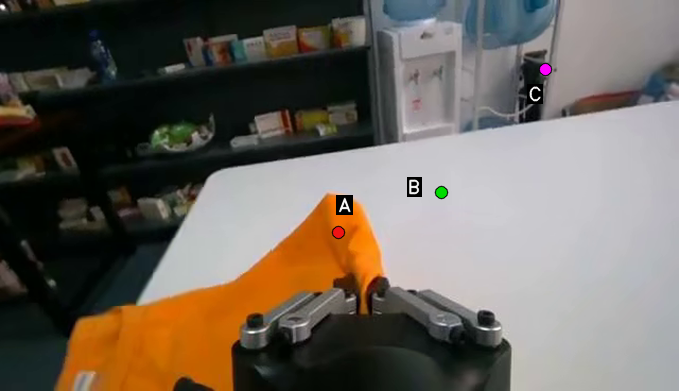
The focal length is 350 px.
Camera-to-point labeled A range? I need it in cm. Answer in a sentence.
As far as I can tell, the point labeled A is 26.1cm from the camera.

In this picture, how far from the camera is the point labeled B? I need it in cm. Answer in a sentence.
From the lens, the point labeled B is about 47.9cm away.

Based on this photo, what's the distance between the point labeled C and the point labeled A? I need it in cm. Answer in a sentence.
The straight-line distance between the point labeled C and the point labeled A is 184.3cm.

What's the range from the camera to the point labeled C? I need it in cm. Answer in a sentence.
The distance from the camera to the point labeled C is 167.4cm.

